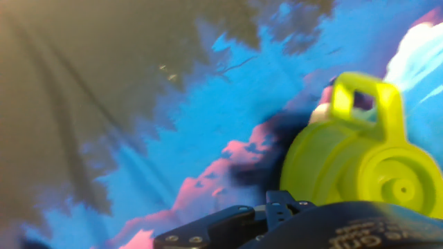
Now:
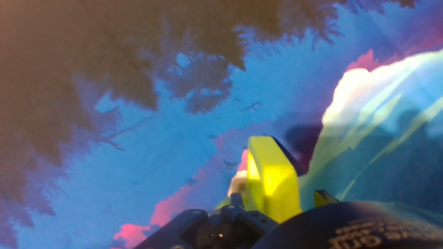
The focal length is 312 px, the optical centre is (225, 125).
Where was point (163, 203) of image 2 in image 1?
[260, 125]
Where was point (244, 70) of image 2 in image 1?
[332, 20]
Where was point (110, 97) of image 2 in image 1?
[224, 38]
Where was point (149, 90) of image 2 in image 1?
[255, 34]
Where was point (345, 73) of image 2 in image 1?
[410, 27]
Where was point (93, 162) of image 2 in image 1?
[208, 91]
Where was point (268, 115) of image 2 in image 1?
[347, 59]
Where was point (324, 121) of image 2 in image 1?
[389, 66]
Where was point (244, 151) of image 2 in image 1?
[326, 88]
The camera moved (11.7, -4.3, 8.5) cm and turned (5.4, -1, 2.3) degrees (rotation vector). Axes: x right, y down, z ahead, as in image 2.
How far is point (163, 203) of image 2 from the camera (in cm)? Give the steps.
Same point in image 1: (260, 125)
Lens distortion: small
Corrected for the turn = (260, 125) rotated by (-5.4, 1, -2.3) degrees = (266, 153)
Disparity in x = 266 - 163 = 103 px
Pixels from centre = 266 - 225 = 41 px
Depth = (focal length · move right - pixels from centre · move ahead) / disparity = (312 · 11.7 - 41 · 8.5) / 103 = (3650.4 - 348.5) / 103 = 3301.9 / 103 = 32.1 cm
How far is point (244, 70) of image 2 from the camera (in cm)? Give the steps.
Same point in image 1: (332, 20)
Lens distortion: small
Corrected for the turn = (332, 20) rotated by (-5.4, 1, -2.3) degrees = (331, 47)
Disparity in x = 331 - 244 = 87 px
Pixels from centre = 331 - 225 = 106 px
Depth = (focal length · move right - pixels from centre · move ahead) / disparity = (312 · 11.7 - 106 · 8.5) / 87 = (3650.4 - 901) / 87 = 2749.4 / 87 = 31.6 cm
